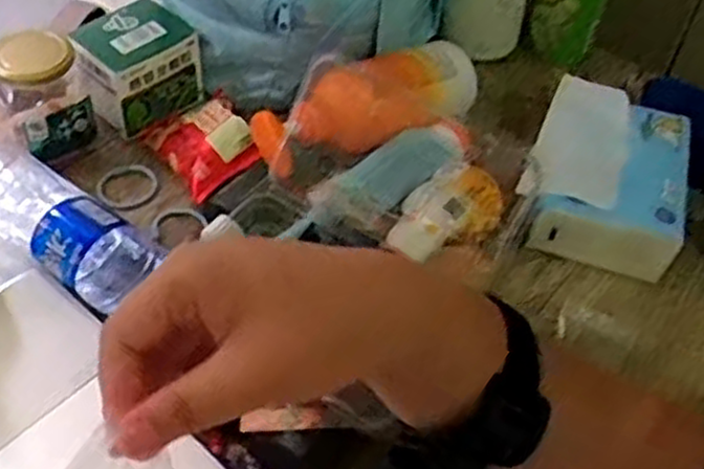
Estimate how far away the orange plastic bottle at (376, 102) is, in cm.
64.3
